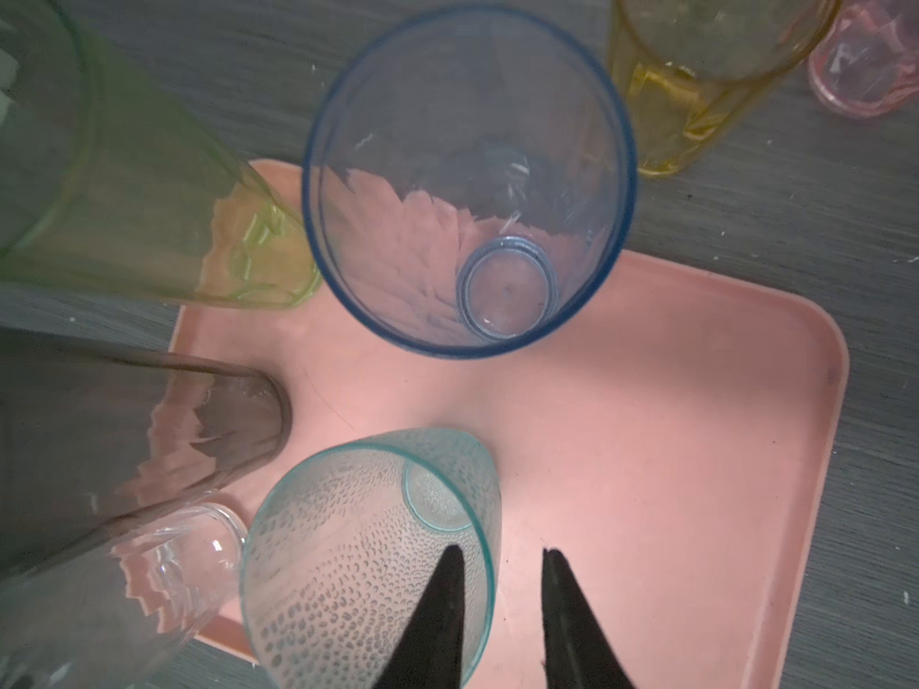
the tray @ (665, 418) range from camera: 0.22 m
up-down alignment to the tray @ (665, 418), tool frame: 0.05 m down
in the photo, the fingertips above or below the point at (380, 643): above
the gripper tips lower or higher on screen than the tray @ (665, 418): lower
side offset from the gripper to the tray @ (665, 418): 0.09 m right
